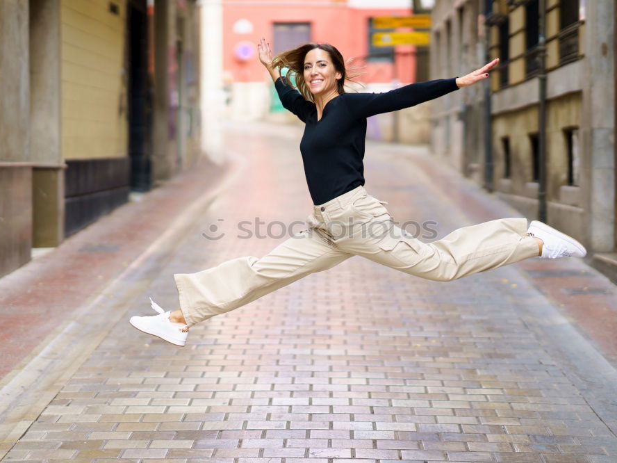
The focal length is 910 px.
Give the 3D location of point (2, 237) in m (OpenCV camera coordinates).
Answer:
(-3.60, 0.07, 10.75)

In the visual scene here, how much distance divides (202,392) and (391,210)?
10.5 m

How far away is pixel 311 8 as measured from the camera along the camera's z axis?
1719 inches

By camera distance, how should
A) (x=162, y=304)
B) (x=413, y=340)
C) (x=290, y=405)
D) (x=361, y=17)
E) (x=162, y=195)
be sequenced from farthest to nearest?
(x=361, y=17) > (x=162, y=195) > (x=162, y=304) > (x=413, y=340) > (x=290, y=405)

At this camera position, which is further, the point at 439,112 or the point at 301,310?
the point at 439,112

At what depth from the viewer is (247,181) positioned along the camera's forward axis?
850 inches

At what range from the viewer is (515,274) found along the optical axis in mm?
11219

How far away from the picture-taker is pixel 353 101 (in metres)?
5.03

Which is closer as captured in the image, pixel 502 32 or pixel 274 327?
pixel 274 327

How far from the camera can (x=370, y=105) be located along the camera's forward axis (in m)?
4.96

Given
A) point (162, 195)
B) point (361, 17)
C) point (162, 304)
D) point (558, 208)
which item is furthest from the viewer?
point (361, 17)

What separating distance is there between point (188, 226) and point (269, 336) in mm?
7123

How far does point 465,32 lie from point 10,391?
19763 millimetres

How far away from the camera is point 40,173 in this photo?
42.9 feet

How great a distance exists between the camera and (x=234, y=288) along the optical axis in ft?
17.2

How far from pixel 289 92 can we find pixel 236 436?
2127 millimetres

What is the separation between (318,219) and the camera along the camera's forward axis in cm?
520

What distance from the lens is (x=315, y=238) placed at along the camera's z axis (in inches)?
208

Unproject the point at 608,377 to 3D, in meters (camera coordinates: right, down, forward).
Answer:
(2.30, 1.11, 6.93)

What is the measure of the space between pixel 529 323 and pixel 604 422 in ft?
9.42

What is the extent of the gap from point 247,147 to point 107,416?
83.5ft

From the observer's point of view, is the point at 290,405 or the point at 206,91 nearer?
the point at 290,405

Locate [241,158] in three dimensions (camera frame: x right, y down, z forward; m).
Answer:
(-2.03, -2.22, 27.57)
